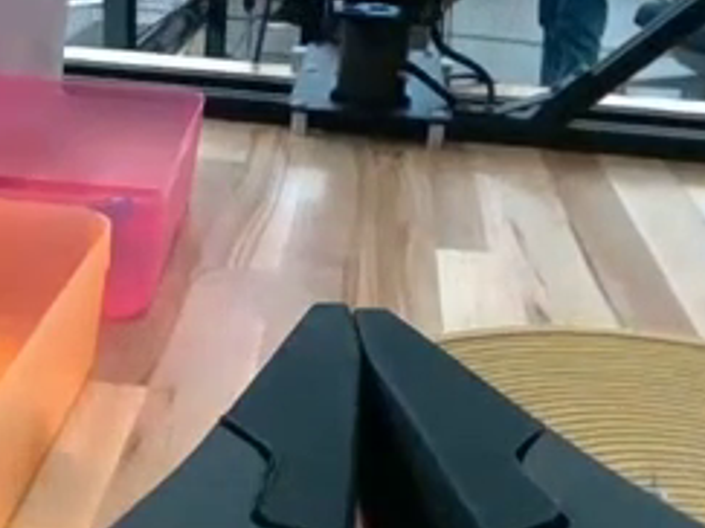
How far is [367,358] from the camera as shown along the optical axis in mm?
89

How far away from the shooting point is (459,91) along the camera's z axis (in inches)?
31.09

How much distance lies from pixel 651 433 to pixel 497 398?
0.361m

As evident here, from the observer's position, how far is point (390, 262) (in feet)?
1.791

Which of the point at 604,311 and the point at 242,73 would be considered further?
the point at 242,73

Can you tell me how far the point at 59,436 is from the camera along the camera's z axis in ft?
1.219

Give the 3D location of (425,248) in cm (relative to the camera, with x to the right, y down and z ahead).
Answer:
(4.2, -1.0, 56.7)

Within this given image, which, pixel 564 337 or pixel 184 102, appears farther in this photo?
pixel 184 102

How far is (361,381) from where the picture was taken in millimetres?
86

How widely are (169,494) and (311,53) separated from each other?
2.626ft

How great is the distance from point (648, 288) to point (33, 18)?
43.8 cm

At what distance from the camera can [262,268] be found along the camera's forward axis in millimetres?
522

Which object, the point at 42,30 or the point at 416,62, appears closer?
the point at 42,30

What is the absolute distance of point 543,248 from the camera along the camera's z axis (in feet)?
1.915

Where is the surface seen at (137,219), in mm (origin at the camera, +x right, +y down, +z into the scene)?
(-103, -22, 441)

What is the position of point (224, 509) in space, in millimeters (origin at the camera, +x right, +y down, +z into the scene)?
(-8, 16, 61)

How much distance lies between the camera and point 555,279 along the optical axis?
0.543 metres

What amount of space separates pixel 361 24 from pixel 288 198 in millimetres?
186

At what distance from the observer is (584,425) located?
0.417 meters

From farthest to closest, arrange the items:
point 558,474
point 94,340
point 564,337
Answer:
point 564,337 → point 94,340 → point 558,474

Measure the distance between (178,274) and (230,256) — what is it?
36 mm

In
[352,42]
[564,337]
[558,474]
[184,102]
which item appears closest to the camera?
[558,474]
